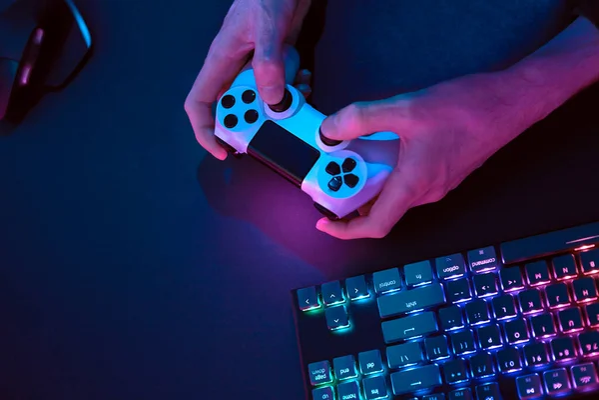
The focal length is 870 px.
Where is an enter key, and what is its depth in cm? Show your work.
Position in the image: (409, 327)
Edges: (382, 333), (435, 320)
Size in the image = √((435 - 382)² + (333 - 320)²) = 55 px
Physical size ≈ 4.1 cm
Depth = focal length · physical size / size in the image = 870 · 4.1 / 55 = 64.9 cm
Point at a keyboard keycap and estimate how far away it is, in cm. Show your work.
Position in the image: (410, 300)
Edges: (378, 308), (443, 293)
Size in the image = √((443 - 378)² + (308 - 293)²) = 67 px
Physical size ≈ 5.1 cm
Depth = focal length · physical size / size in the image = 870 · 5.1 / 67 = 66.2 cm
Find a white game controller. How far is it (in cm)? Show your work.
Position in the image: (304, 146)
Edges: (221, 98), (380, 188)
Size in the image = √((380 - 221)² + (188 - 98)²) = 183 px
Physical size ≈ 14.0 cm
Depth = focal length · physical size / size in the image = 870 · 14.0 / 183 = 66.6 cm
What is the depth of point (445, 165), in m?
0.66
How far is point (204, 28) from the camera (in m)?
0.76
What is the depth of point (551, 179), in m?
0.68
